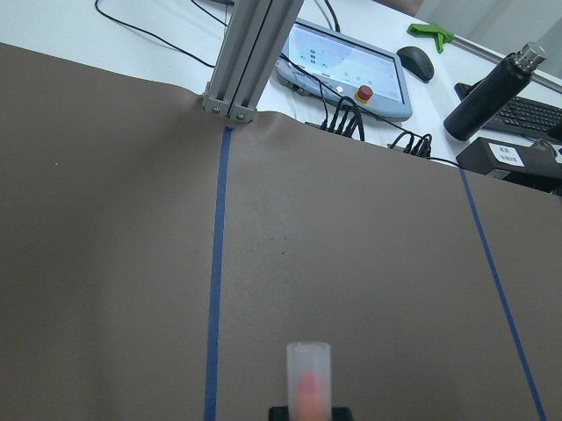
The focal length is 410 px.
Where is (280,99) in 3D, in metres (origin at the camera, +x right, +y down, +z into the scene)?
(-0.001, -0.211, 0.761)

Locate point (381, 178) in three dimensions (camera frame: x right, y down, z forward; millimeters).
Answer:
(145, -49, 587)

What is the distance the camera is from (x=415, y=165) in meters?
0.633

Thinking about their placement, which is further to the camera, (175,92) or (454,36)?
(454,36)

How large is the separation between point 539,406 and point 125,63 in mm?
761

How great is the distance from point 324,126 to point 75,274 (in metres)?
0.472

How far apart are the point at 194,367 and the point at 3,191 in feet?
0.787

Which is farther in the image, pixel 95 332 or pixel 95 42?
pixel 95 42

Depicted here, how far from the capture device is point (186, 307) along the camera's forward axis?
0.385 meters

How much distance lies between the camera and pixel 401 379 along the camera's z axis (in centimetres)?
42.9

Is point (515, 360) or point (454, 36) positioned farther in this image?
point (454, 36)

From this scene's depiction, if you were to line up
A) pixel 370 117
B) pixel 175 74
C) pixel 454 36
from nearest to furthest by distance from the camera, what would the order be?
pixel 175 74 < pixel 370 117 < pixel 454 36

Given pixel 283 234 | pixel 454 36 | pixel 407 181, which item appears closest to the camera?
pixel 283 234

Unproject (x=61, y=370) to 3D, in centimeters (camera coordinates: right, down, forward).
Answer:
(-17.3, 12.5, 32.1)

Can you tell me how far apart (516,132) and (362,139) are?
2.011 feet

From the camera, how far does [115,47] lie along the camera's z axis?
2.236 feet

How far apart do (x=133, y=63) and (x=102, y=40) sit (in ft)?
0.214

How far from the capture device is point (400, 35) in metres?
1.097

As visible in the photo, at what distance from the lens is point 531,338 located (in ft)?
1.752

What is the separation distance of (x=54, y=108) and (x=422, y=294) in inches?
18.81

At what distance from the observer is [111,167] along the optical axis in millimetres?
433

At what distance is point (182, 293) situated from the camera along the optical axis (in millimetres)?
390

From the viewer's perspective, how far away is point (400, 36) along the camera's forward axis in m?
1.094
